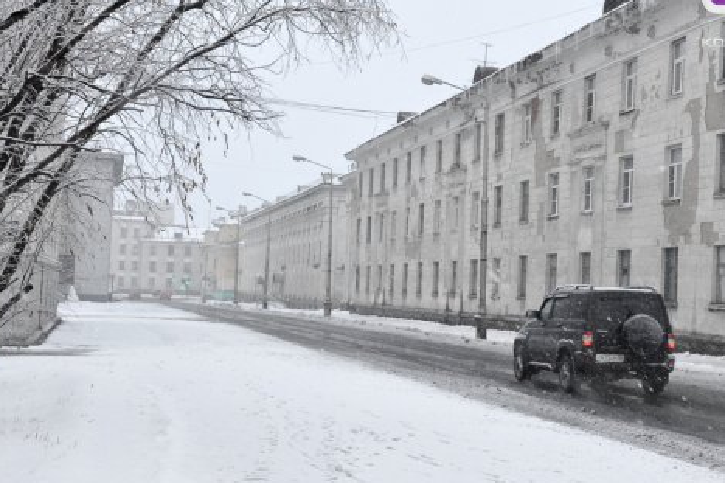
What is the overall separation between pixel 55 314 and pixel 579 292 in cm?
2828

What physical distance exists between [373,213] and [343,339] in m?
31.3

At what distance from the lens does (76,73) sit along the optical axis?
8.10 m

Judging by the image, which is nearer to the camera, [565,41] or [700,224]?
[700,224]

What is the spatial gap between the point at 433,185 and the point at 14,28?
45.0 metres

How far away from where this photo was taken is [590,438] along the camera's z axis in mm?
10344

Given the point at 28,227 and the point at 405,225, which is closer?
the point at 28,227

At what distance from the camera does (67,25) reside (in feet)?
23.8

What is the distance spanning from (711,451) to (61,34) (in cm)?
787

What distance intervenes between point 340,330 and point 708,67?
1959 cm

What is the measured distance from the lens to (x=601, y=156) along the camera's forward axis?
33.5 metres

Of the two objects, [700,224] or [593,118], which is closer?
[700,224]

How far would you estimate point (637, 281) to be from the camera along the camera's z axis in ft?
100

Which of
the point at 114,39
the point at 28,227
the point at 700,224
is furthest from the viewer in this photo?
the point at 700,224

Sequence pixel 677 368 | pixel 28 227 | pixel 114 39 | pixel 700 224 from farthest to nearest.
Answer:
pixel 700 224 → pixel 677 368 → pixel 28 227 → pixel 114 39

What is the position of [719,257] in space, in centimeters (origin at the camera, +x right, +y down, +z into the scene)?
(1054, 46, 2682)

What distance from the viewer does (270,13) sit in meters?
8.11

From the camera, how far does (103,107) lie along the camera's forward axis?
807 centimetres

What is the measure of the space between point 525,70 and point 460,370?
23455 millimetres

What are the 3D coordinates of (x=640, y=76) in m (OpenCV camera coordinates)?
(9.54, -5.65, 31.20)

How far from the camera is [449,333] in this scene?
3829 centimetres

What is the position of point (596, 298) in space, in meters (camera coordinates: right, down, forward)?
(4.06, 1.00, 15.79)

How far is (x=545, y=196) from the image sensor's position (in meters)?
37.9
